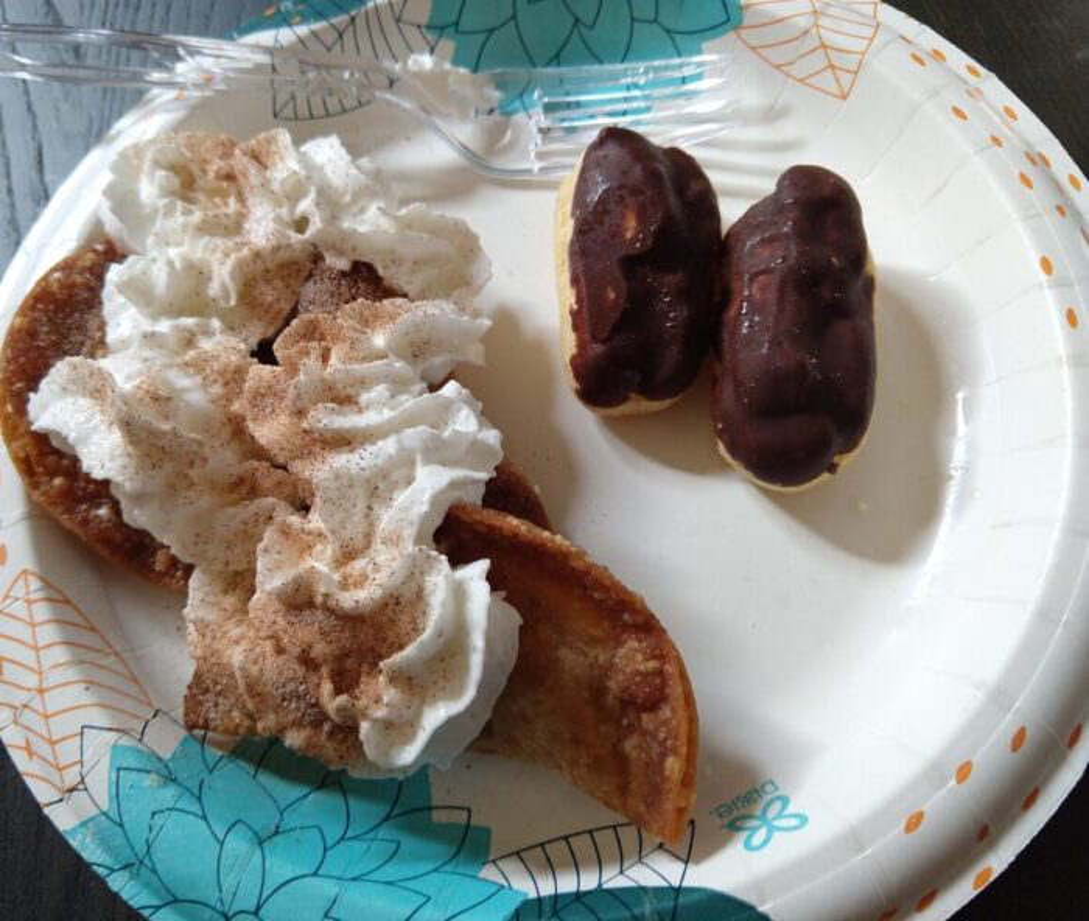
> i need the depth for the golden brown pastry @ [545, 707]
10.2 in
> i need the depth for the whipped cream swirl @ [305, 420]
10.4 in
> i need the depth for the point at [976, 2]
13.4 in
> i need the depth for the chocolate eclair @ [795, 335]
10.5 in
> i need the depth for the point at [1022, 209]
11.3 in
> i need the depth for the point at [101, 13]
14.2 in
